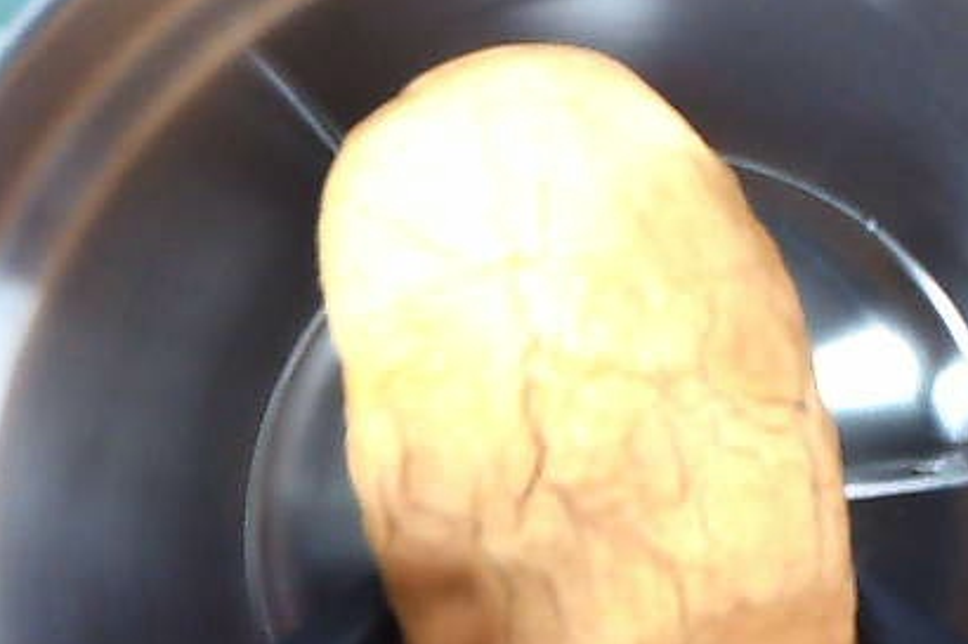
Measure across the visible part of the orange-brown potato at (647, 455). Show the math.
Real size ≈ 4.6 cm
Edge pixels: (367, 534), (822, 406)
Size in pixels = √((822 − 367)² + (534 − 406)²) = 473 px
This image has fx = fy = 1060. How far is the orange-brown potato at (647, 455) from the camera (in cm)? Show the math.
Depth = focal length × real size / size in pixels = 1060 × 4.6 / 473 = 10.3 cm
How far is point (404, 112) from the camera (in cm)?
10.7
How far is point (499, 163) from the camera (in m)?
0.10
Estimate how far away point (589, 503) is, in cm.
9.5
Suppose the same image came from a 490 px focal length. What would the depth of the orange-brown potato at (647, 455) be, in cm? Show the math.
Depth = focal length × real size / size in pixels = 490 × 4.6 / 473 = 4.8 cm
